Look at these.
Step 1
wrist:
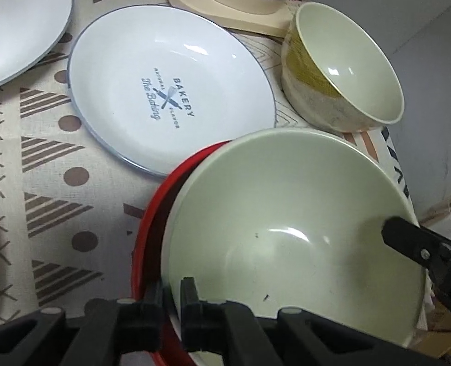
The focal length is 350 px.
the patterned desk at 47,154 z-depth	22.2 centimetres.
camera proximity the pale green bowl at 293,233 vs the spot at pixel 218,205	The spot at pixel 218,205.
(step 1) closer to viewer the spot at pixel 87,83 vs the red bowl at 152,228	The red bowl at 152,228.
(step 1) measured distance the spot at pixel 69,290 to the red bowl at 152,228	8.7 centimetres.
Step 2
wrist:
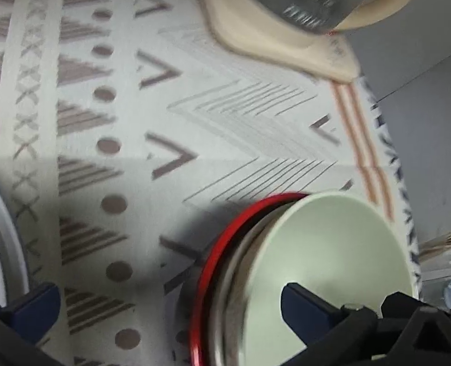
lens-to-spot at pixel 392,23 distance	63.8 centimetres.
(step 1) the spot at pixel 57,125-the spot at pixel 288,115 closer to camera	The spot at pixel 57,125.
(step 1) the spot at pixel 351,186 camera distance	20.5 centimetres.
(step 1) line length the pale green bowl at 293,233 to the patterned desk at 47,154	17.9 centimetres.
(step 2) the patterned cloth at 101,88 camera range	25.5 centimetres.
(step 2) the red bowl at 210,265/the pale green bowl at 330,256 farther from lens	The pale green bowl.
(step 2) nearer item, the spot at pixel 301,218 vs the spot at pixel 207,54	The spot at pixel 301,218.
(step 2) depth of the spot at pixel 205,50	32.4 centimetres.
